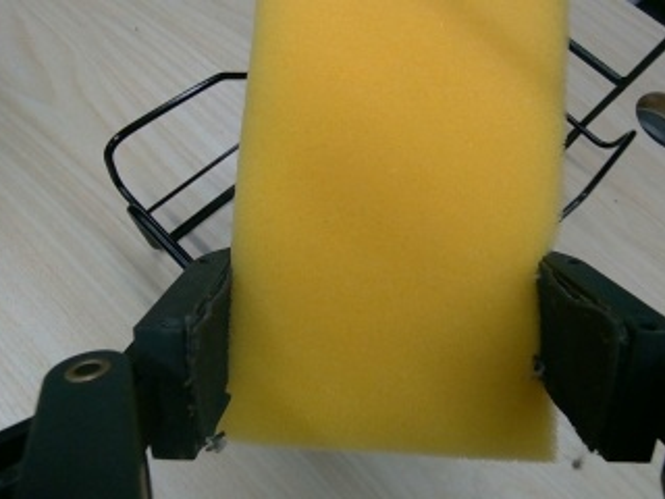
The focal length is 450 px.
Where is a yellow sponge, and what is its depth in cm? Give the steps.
Pixel: (402, 152)
Edges: (236, 219), (554, 230)
Size in the image = √((554 − 236)² + (230 − 219)²) = 318 px
True size ≈ 6.6 cm
Depth = focal length × true size ÷ size in the image = 450 × 6.6 ÷ 318 = 9.3 cm
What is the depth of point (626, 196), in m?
0.26
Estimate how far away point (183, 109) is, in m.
0.24
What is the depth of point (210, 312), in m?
0.08
